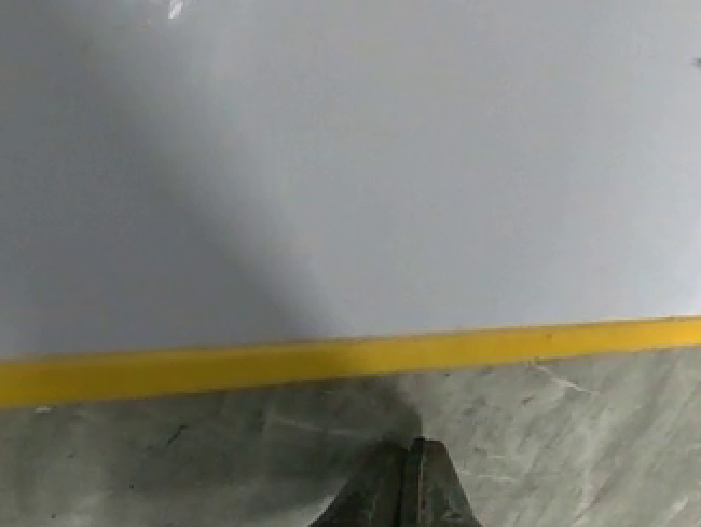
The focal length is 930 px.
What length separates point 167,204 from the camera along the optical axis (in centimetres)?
9.9

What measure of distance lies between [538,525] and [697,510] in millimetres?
64

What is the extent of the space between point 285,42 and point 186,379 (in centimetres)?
4.4

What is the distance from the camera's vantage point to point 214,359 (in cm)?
11.6

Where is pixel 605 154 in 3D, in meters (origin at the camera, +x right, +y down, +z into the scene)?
(0.035, -0.015, 0.125)

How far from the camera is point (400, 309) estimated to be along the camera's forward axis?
126 mm

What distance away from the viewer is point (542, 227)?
12.9 cm

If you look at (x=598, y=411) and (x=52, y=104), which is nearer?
(x=52, y=104)

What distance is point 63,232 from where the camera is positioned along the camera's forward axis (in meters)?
0.096

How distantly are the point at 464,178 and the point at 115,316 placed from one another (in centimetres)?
4.4

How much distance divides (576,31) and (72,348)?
68mm

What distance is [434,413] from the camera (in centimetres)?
14.5

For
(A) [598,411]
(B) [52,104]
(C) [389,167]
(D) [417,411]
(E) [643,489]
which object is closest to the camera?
(B) [52,104]

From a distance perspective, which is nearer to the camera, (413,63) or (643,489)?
(413,63)

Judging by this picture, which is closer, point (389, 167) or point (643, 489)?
point (389, 167)

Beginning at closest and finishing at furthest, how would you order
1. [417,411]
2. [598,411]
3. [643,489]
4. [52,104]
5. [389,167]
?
[52,104] → [389,167] → [417,411] → [598,411] → [643,489]

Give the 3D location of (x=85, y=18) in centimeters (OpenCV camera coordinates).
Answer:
(-2.2, -2.1, 8.4)

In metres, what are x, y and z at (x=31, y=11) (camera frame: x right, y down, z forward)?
(-0.026, -0.021, 0.082)

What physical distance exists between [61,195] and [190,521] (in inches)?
2.37

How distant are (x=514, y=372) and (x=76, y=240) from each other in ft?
0.253

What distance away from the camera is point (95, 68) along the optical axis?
8.7 cm

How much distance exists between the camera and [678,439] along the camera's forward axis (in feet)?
0.638

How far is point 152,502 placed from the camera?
0.420 ft
